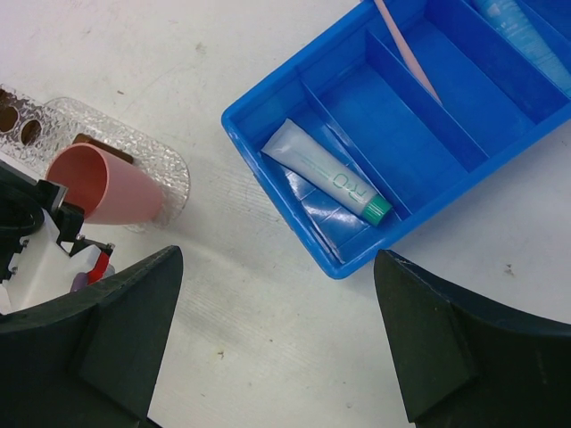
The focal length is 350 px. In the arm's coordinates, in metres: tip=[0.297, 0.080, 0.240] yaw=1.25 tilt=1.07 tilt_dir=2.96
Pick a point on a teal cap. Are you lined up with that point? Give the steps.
Teal cap: at (377, 207)
Where the gripper would land if it went straight down: (322, 267)
Error right in the picture ≈ 0.050 m
Error up in the picture ≈ 0.060 m
Picture right, in the arm's axes = (cos(yaw), sin(yaw)) = (cos(1.25), sin(1.25)) = (0.315, 0.949)
Picture up, in the arm's axes = (-sin(yaw), cos(yaw)) = (-0.949, 0.315)
Move = error right × picture right + error up × picture up = 0.050 × (0.315, 0.949) + 0.060 × (-0.949, 0.315) = (-0.041, 0.066) m
New position = tip + move = (0.297, 0.080) + (-0.041, 0.066) = (0.256, 0.146) m
Distance to move = √((-0.041)² + 0.066²) = 0.078 m
Lined up (within 0.02 m)? 0.078 ≥ 0.02, so no
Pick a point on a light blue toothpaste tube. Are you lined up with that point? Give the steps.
Light blue toothpaste tube: at (504, 15)
Where the gripper would land if it went straight down: (322, 267)
Error right in the picture ≈ 0.181 m
Error up in the picture ≈ 0.251 m
Picture right, in the arm's axes = (cos(yaw), sin(yaw)) = (cos(1.25), sin(1.25)) = (0.315, 0.949)
Picture up, in the arm's axes = (-sin(yaw), cos(yaw)) = (-0.949, 0.315)
Move = error right × picture right + error up × picture up = 0.181 × (0.315, 0.949) + 0.251 × (-0.949, 0.315) = (-0.181, 0.251) m
New position = tip + move = (0.297, 0.080) + (-0.181, 0.251) = (0.116, 0.331) m
Distance to move = √((-0.181)² + 0.251²) = 0.309 m
Lined up (within 0.02 m)? 0.309 ≥ 0.02, so no
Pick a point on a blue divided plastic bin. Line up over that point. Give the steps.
Blue divided plastic bin: at (348, 88)
Where the gripper would land if it went straight down: (322, 267)
Error right in the picture ≈ 0.024 m
Error up in the picture ≈ 0.206 m
Picture right, in the arm's axes = (cos(yaw), sin(yaw)) = (cos(1.25), sin(1.25)) = (0.315, 0.949)
Picture up, in the arm's axes = (-sin(yaw), cos(yaw)) = (-0.949, 0.315)
Move = error right × picture right + error up × picture up = 0.024 × (0.315, 0.949) + 0.206 × (-0.949, 0.315) = (-0.188, 0.088) m
New position = tip + move = (0.297, 0.080) + (-0.188, 0.088) = (0.109, 0.168) m
Distance to move = √((-0.188)² + 0.088²) = 0.208 m
Lined up before the move (within 0.02 m)? 0.208 ≥ 0.02, so no
